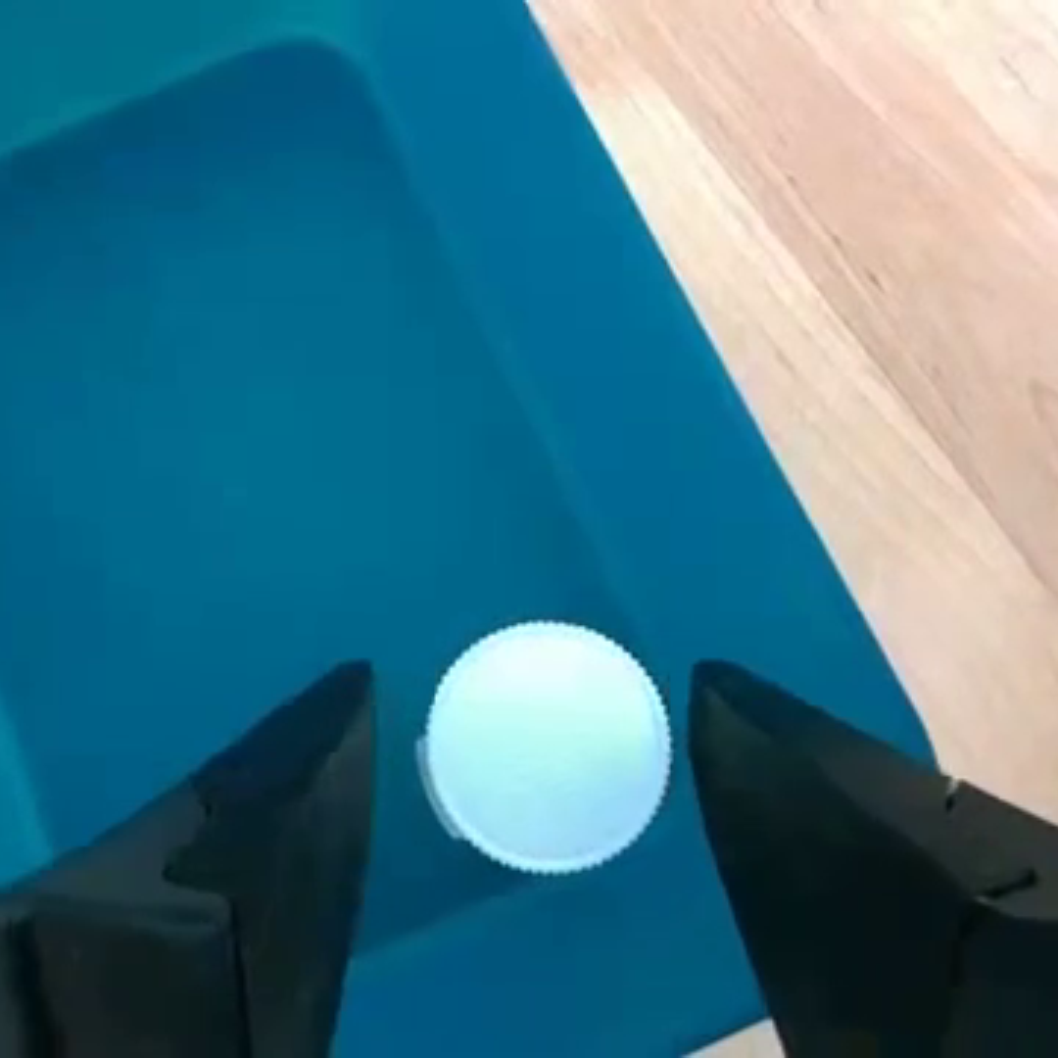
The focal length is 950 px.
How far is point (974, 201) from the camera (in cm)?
17.7
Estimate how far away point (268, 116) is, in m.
0.185
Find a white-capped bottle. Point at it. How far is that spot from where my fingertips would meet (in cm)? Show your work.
Where the fingertips would meet: pixel (532, 695), depth ≈ 10.9 cm
White-capped bottle: pixel (551, 745), depth ≈ 9.9 cm
Ahead = object depth - fingertip depth = 9.9 - 10.9 = -1.0 cm
Right of the fingertips ≈ 0.1 cm
Down from the fingertips ≈ 0.4 cm
Total distance = √(ahead² + right² + down²) = √((-1.0)² + 0.1² + 0.4²) = 1.1 cm
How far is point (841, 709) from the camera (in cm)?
10.7
